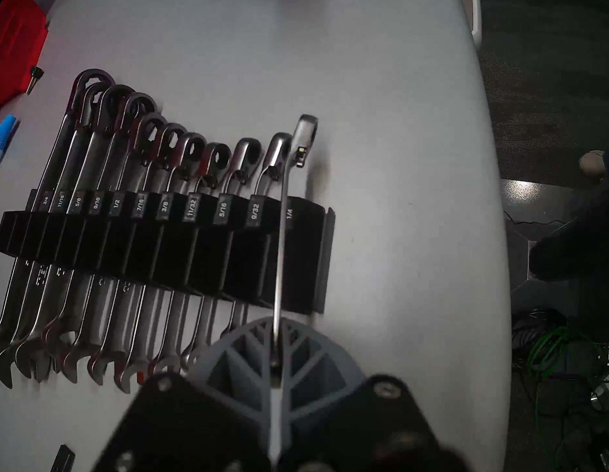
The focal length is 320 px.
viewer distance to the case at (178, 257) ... 15.5 cm
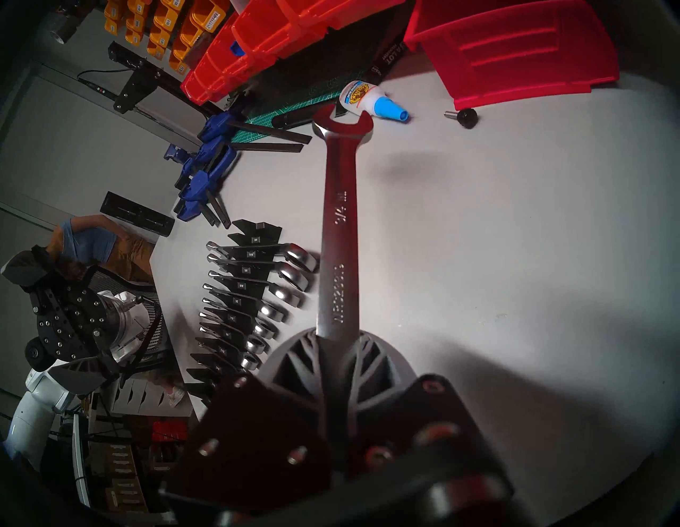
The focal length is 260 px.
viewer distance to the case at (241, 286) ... 28.5 cm
